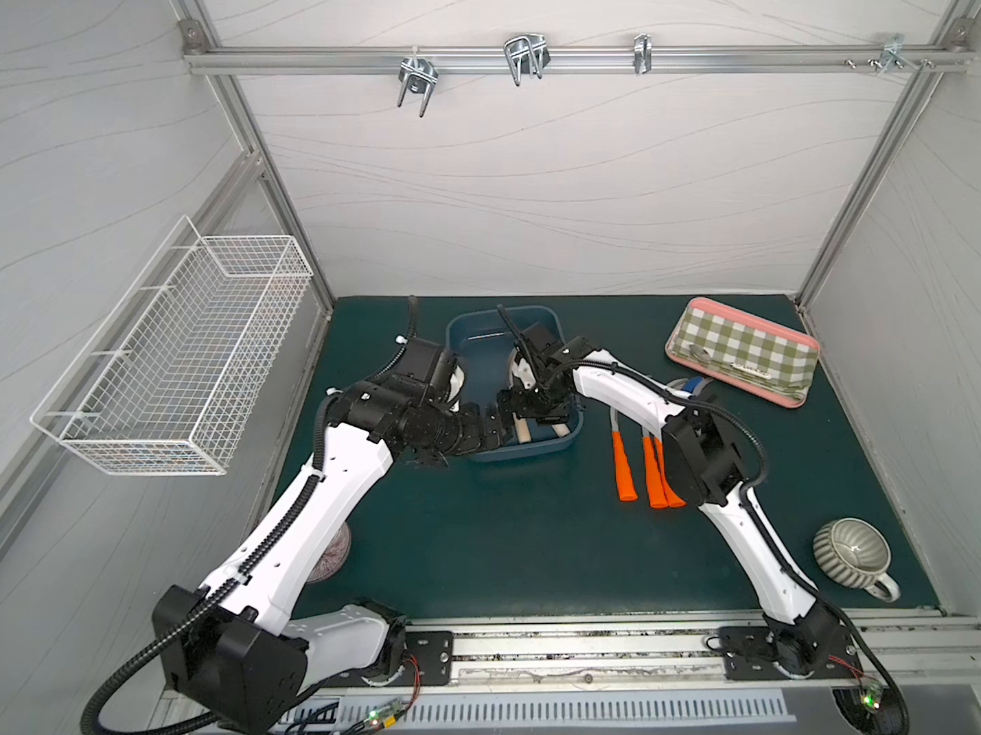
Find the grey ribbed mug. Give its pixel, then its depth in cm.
(855, 552), 84.7 cm
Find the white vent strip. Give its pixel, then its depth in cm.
(417, 709), 71.4 cm
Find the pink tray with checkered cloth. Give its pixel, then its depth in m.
(765, 358), 1.120 m
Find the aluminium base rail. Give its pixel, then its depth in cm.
(520, 652), 76.7 cm
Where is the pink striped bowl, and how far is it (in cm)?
(336, 554), 83.6 cm
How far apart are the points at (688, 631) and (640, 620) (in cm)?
7.4
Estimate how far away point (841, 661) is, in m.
0.740
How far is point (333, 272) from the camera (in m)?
1.212
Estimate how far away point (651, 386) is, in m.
0.675
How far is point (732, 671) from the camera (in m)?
0.742
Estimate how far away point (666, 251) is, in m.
1.185
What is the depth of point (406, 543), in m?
0.857
